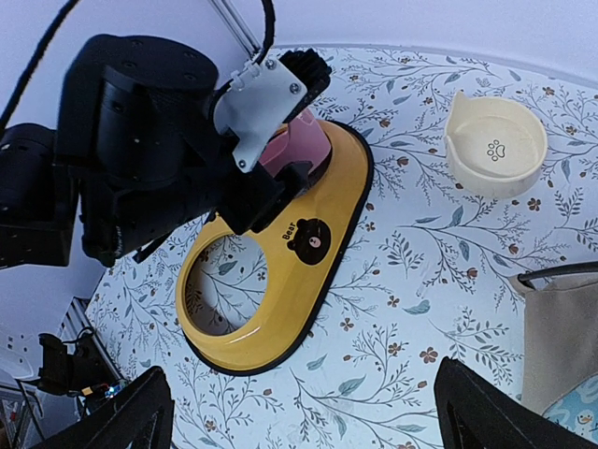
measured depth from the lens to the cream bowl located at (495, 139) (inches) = 12.9
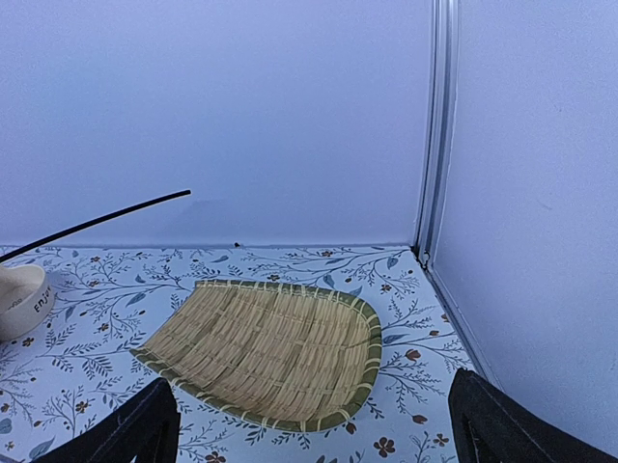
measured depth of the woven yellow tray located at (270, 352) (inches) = 11.5
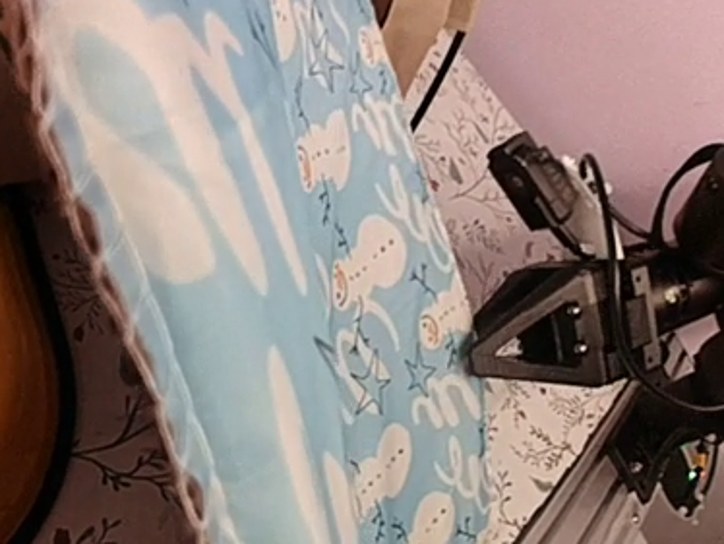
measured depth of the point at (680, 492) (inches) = 22.8
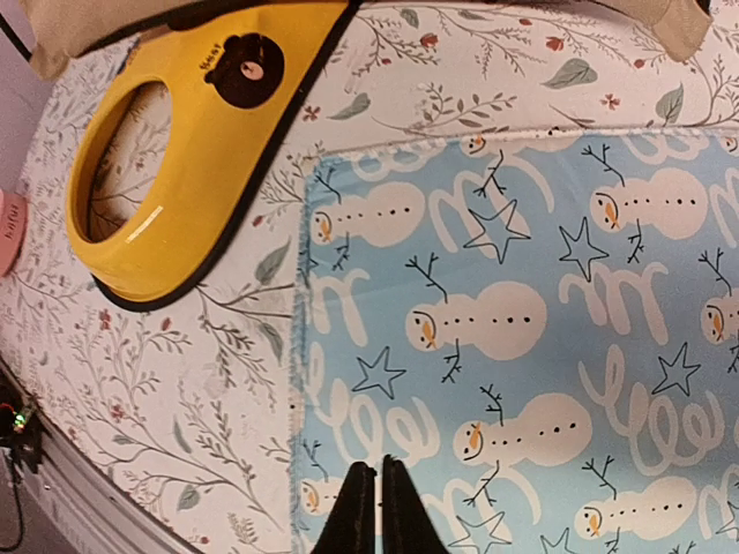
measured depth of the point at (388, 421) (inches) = 7.1
